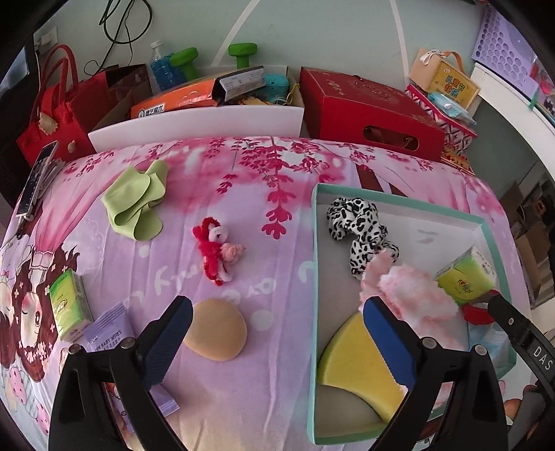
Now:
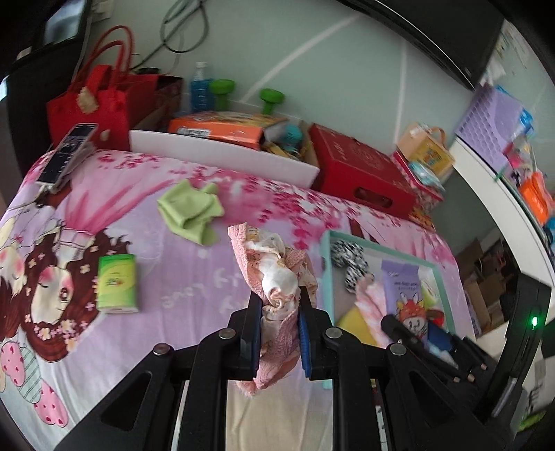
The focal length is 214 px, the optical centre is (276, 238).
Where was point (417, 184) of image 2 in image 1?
[444, 117]
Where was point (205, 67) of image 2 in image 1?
[160, 45]
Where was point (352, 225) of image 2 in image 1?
[362, 174]
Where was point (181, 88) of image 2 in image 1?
[147, 73]
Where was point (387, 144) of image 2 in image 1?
[398, 77]
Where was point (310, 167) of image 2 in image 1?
[290, 108]
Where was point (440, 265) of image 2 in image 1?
[488, 217]
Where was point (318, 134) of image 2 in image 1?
[307, 75]
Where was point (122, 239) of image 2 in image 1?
[73, 252]
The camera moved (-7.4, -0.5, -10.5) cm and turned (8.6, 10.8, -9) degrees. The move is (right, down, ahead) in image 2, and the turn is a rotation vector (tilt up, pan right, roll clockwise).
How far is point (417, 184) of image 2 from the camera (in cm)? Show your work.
Match in image 1: (444, 117)
Lens distortion: too large to triangulate
Estimated depth: about 56.5 cm
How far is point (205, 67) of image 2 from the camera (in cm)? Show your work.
Match in image 1: (160, 45)
Lens distortion: too large to triangulate
Estimated depth: about 43.2 cm
